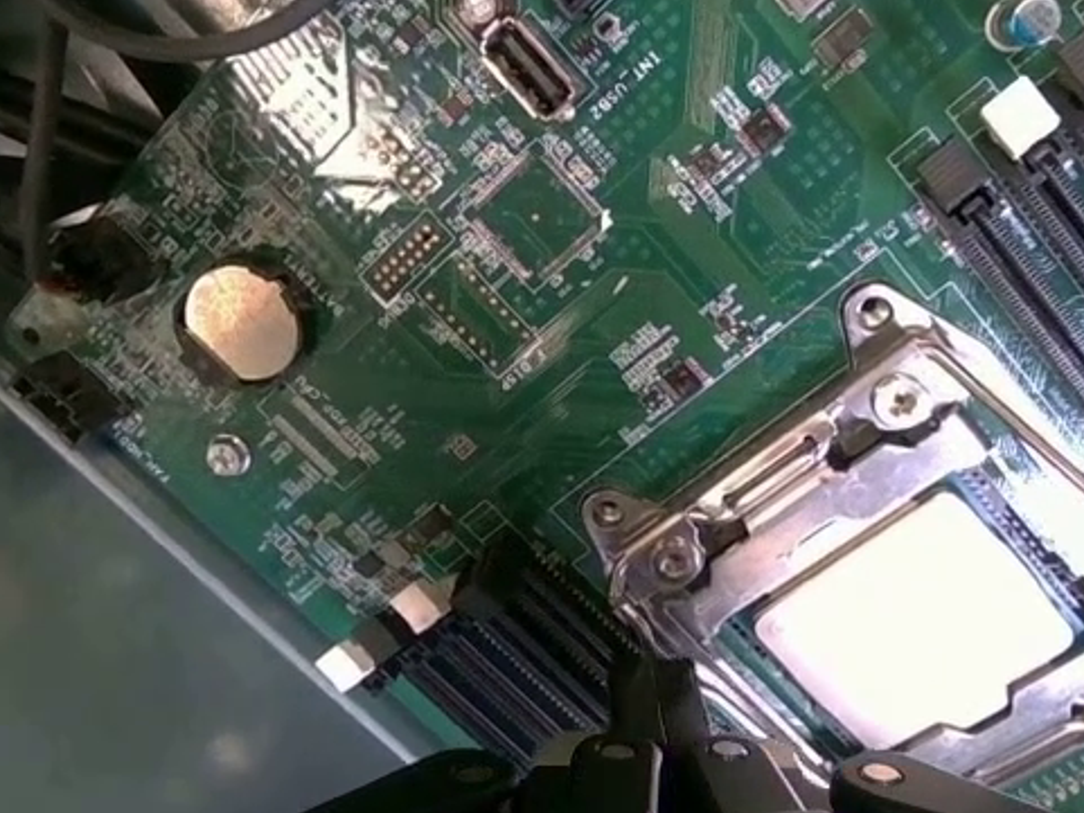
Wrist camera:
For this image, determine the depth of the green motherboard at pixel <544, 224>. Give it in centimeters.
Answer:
14.1 centimeters.
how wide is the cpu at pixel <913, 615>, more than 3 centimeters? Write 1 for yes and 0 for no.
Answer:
1
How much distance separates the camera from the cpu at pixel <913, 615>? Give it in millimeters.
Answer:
151 millimeters.
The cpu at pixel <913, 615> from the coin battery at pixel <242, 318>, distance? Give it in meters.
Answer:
0.124 meters.
